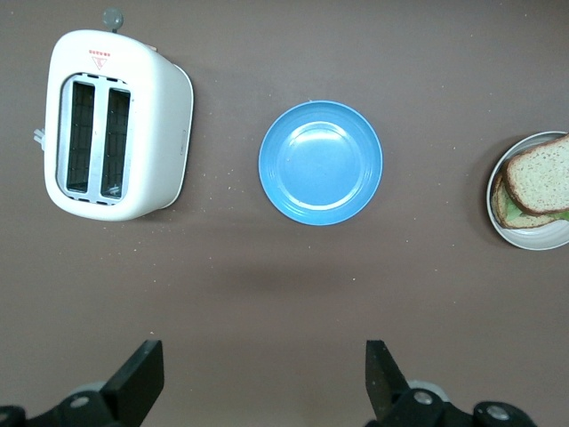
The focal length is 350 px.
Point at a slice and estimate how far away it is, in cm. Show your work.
Location: (536, 175)
Opposite edges: (535, 147), (535, 214)
Size in the image = 214 - 147 = 67 px
Physical size ~ 10.4 cm
Distance from the camera = focal length * physical size / size in the image = 350 * 10.4 / 67 = 54.3 cm
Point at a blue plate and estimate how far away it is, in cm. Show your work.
Location: (321, 159)
Opposite edges: (320, 100), (320, 224)
Size in the image = 224 - 100 = 124 px
Physical size ~ 19.6 cm
Distance from the camera = focal length * physical size / size in the image = 350 * 19.6 / 124 = 55.3 cm
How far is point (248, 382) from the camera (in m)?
0.651
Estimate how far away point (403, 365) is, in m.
0.648
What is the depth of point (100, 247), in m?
0.596
